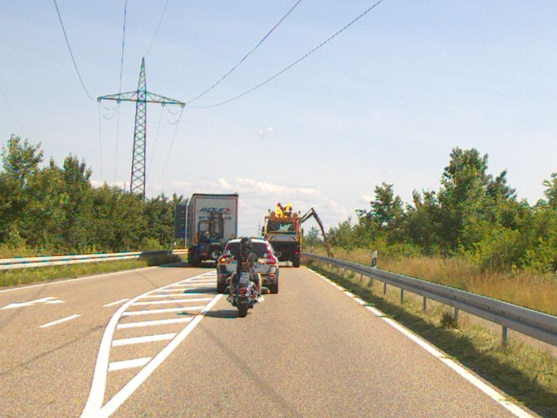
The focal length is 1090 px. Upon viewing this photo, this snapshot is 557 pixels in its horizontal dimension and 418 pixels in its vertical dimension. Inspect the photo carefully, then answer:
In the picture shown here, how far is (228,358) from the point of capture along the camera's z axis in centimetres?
1440

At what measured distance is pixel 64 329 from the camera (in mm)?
18355

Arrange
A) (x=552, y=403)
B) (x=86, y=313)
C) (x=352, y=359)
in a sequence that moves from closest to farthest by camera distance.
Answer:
1. (x=552, y=403)
2. (x=352, y=359)
3. (x=86, y=313)

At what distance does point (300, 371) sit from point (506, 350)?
11.0ft

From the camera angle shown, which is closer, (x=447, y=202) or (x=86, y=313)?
(x=86, y=313)

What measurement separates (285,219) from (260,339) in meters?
52.2

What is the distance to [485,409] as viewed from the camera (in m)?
10.2

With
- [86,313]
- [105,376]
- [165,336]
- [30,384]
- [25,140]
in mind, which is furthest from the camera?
[25,140]

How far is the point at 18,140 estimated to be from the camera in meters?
56.2

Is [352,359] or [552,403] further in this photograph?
[352,359]

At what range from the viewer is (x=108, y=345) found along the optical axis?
15.9 meters

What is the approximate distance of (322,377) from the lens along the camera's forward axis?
41.4 feet

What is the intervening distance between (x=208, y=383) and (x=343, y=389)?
149 centimetres

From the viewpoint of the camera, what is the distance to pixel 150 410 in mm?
9941

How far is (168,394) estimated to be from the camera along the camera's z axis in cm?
1087

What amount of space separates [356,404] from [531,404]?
1.72 m

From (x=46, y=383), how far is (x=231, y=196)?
166 ft

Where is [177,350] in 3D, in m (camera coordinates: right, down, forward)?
(-1.42, 1.89, 15.24)

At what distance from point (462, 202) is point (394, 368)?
52.1 meters

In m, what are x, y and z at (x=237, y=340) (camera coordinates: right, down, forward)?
(-0.62, 1.96, 16.96)

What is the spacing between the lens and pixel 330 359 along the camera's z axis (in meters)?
14.4

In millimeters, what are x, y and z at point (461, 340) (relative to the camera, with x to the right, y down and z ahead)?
(2788, 1899, 16451)

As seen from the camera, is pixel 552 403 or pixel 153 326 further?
pixel 153 326
